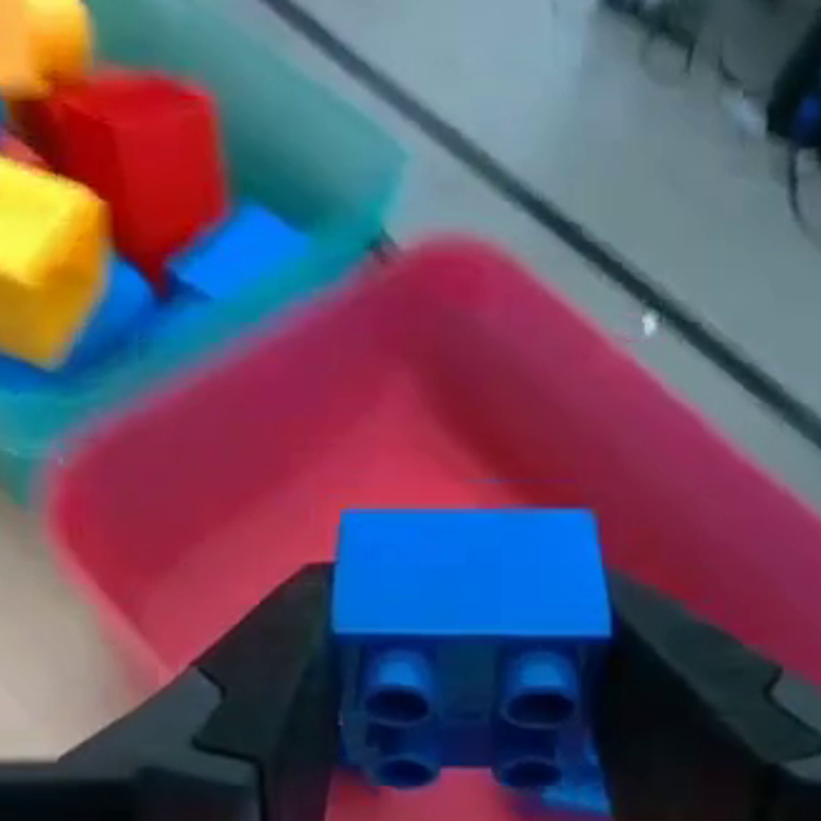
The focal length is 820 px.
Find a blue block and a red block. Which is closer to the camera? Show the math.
Blue block: at (467, 600), depth ≈ 8.8 cm
Red block: at (124, 134), depth ≈ 20.2 cm
Compare the depths: 8.8 < 20.2
Closer: blue block
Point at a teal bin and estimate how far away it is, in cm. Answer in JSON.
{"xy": [316, 162], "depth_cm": 22.8}
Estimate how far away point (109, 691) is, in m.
0.19
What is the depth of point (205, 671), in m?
0.07
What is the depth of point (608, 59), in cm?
203.6
